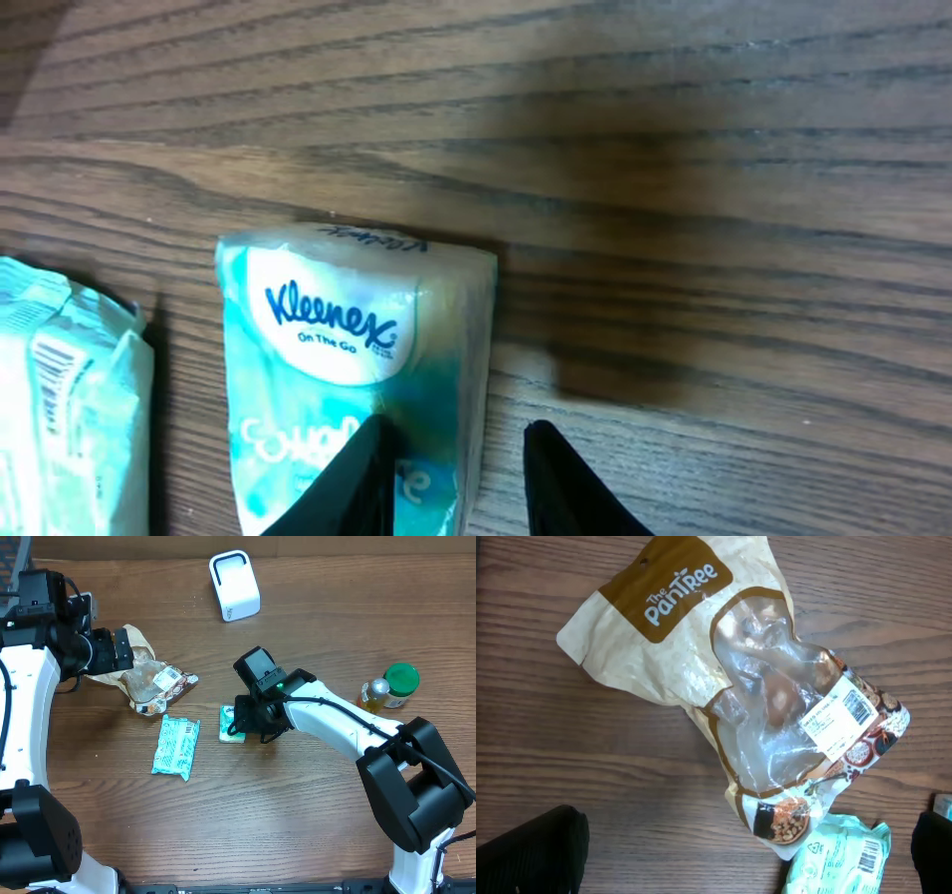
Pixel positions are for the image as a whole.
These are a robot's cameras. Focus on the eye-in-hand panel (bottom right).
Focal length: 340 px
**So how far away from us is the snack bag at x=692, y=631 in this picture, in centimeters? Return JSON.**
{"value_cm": 20.2}

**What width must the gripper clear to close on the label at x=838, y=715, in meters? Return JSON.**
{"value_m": 0.048}

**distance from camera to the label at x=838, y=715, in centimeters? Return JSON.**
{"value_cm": 23.2}

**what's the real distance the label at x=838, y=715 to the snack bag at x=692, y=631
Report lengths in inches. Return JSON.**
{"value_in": 4.4}

